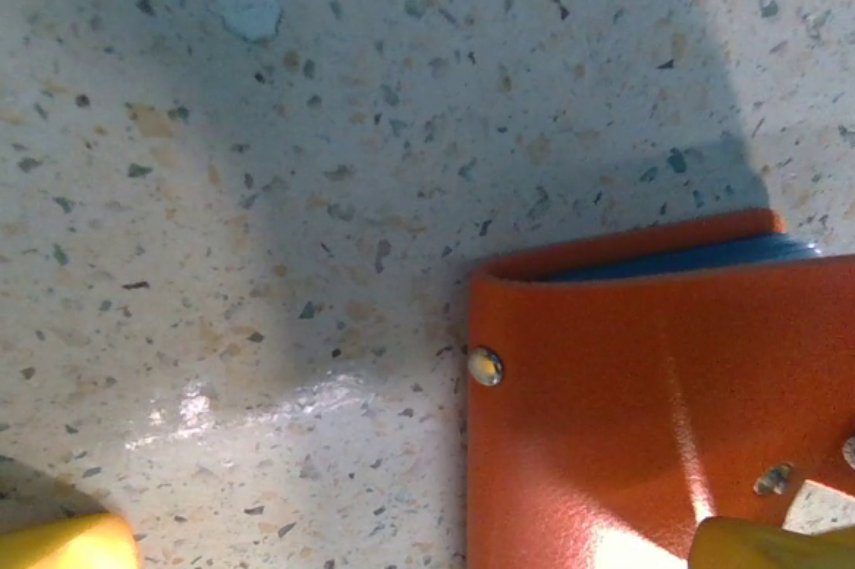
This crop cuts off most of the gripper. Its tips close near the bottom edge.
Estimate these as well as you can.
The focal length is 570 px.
fingertip distance (the metal rivet near 483,360) (inches) ... 1.3
the orange wallet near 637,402 forward offset from the gripper tips along the tool axis (inches) ... 0.4
pre-approach end effector alignment for the orange wallet (inches; positive means left and down) ... [-1.5, -0.8]
